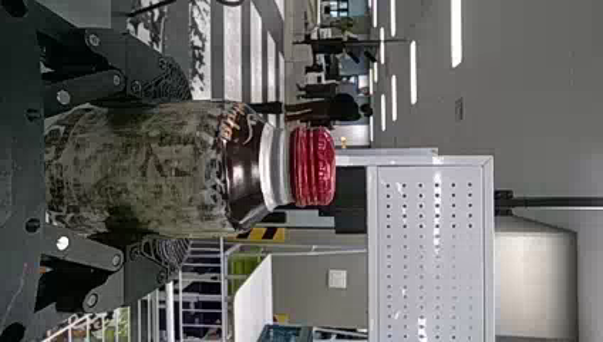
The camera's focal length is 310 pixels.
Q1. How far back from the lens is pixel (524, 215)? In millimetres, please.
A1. 2465 millimetres.

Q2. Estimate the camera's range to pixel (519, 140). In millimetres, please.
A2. 2609 millimetres.

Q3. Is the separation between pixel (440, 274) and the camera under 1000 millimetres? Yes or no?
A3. Yes.

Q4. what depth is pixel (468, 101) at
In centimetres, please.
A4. 366.0 centimetres.

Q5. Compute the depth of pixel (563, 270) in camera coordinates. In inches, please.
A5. 76.3 inches.

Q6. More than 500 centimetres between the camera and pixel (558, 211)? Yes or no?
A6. No.

